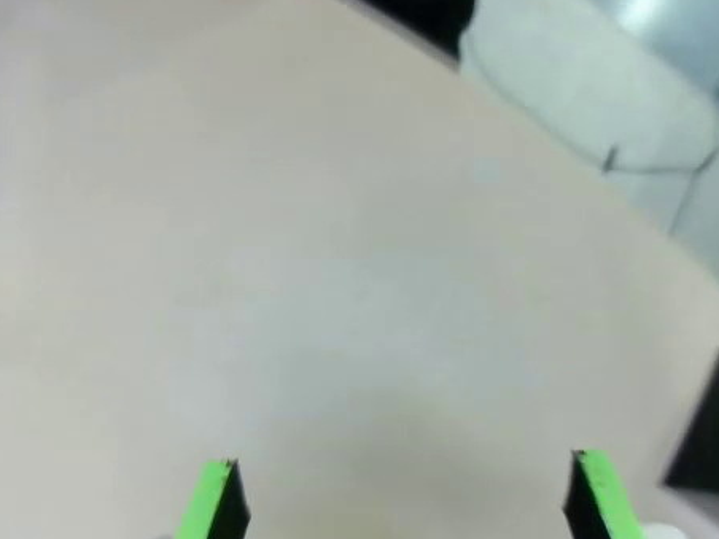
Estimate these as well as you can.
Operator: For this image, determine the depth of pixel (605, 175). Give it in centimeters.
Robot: 137 cm.
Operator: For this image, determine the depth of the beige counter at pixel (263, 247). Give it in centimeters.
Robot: 34 cm.
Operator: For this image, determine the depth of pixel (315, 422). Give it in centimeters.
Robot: 32 cm.
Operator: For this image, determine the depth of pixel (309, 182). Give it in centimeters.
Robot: 35 cm.
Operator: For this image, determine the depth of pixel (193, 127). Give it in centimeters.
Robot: 36 cm.
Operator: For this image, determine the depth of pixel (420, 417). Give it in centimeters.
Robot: 33 cm.
